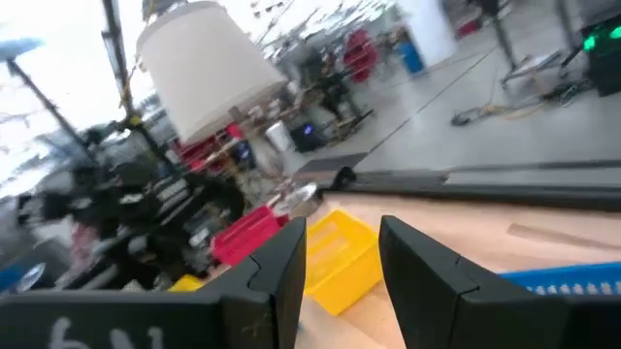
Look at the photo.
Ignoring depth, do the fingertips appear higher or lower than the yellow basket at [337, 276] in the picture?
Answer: higher
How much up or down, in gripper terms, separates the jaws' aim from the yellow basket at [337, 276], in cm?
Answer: down: 18
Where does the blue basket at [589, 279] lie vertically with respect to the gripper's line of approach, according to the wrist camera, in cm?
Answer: down: 8
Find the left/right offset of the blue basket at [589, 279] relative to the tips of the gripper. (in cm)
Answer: right: 17
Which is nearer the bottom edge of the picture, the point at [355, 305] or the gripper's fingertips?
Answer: the point at [355, 305]
